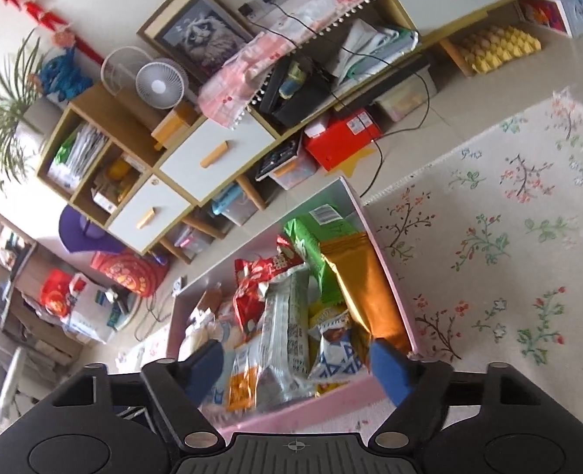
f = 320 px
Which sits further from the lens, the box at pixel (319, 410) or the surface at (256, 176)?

surface at (256, 176)

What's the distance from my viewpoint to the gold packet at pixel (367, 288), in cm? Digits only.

21.8

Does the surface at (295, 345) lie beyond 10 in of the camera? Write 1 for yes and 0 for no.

0

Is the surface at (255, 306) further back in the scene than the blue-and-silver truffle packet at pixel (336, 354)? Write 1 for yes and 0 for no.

1

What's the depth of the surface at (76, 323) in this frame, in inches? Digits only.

59.3

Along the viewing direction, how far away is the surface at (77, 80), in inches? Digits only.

37.2

